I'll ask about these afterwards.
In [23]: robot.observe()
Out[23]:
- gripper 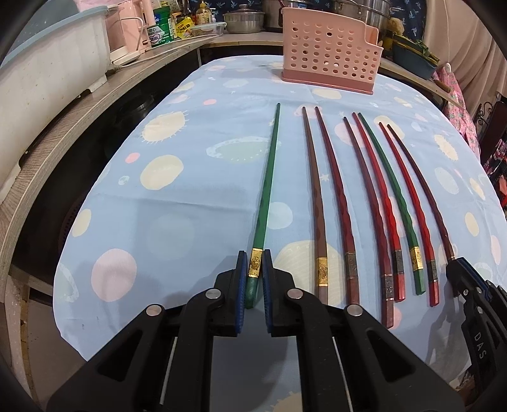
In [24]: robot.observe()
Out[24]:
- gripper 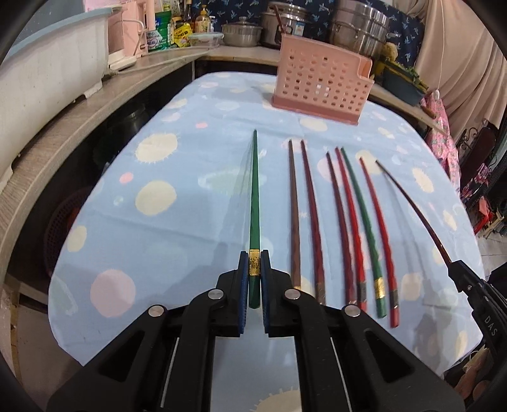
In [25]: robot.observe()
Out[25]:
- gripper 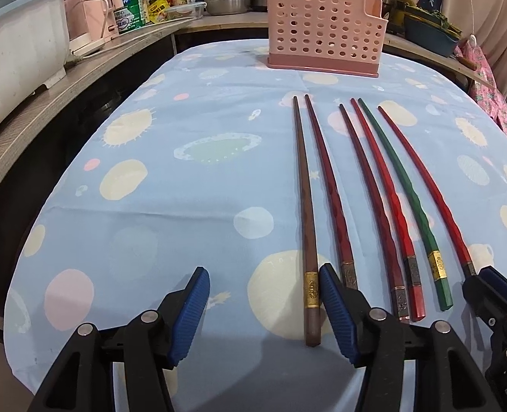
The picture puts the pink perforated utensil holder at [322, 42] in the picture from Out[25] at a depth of 27.5 centimeters.
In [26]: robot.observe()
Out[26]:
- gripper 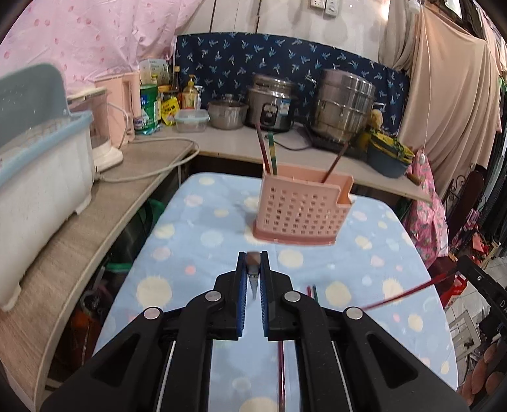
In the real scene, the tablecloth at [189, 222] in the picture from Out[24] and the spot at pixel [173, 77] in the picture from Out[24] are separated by 55.9 centimeters, point to point.
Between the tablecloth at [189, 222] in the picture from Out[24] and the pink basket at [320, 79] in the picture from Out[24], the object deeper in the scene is the pink basket.
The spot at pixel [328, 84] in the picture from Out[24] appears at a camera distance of 28.2 centimeters.
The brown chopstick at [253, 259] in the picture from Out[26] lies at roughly 11.5 centimeters from the camera.
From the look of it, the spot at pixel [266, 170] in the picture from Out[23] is 17.2 centimeters from the camera.
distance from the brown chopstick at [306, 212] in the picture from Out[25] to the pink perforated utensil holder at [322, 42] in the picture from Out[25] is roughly 28.4 centimeters
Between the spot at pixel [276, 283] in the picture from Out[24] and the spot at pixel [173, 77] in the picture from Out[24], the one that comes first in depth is the spot at pixel [276, 283] in the picture from Out[24].
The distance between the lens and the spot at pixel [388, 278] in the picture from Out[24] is 15.7 centimeters.
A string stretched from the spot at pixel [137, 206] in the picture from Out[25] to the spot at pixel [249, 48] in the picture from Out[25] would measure 41.0 centimeters.
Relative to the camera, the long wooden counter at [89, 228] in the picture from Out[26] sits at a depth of 27.3 centimeters.
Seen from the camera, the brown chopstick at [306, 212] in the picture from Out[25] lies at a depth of 14.9 centimeters.
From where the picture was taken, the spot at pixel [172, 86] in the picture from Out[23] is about 50.4 centimeters away.
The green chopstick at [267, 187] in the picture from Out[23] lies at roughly 16.0 centimeters from the camera.
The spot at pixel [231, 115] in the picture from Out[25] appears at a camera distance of 22.7 centimeters.
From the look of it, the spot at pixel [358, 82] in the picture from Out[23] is 27.4 centimeters from the camera.
